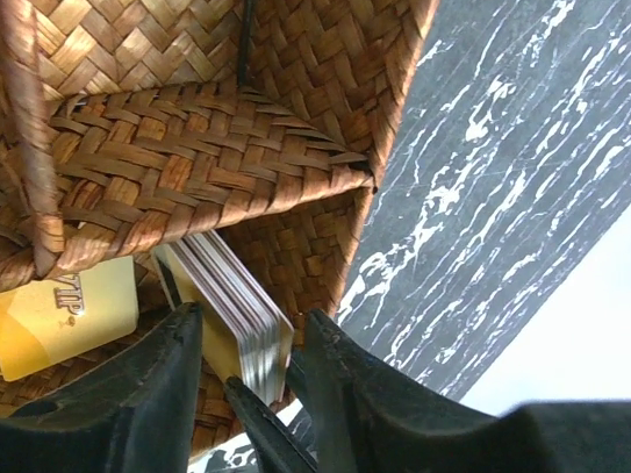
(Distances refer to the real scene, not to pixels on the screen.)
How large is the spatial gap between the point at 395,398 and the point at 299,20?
12.8 cm

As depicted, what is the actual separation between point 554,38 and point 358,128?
259 mm

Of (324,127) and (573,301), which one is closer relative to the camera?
(324,127)

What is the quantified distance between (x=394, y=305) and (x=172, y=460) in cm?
35.1

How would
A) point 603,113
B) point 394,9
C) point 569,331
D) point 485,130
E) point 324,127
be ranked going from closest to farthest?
point 394,9 < point 324,127 < point 485,130 < point 603,113 < point 569,331

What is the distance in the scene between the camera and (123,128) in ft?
0.482

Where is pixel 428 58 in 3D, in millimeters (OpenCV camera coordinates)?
(56, -90, 267)

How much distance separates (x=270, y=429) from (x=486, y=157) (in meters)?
0.288

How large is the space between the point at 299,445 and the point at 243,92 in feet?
0.399

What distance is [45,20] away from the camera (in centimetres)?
13.6

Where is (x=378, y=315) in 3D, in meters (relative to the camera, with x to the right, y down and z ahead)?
(0.050, 0.064, 0.414)

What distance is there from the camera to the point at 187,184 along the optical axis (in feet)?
0.435

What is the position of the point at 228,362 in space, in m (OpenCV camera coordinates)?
(-0.029, 0.041, 0.163)

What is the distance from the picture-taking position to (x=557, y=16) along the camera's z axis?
1.077 feet

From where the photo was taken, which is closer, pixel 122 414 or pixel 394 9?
pixel 122 414

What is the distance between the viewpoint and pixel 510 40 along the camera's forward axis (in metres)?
0.309

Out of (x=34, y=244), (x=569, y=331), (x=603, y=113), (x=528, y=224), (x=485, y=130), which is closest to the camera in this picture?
(x=34, y=244)

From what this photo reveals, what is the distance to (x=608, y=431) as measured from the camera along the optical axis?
0.035 meters

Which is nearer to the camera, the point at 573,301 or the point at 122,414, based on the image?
the point at 122,414

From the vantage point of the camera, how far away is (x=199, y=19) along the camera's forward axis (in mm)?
169

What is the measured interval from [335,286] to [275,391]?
0.042 meters

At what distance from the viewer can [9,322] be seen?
159mm

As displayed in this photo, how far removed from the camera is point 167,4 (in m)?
0.158
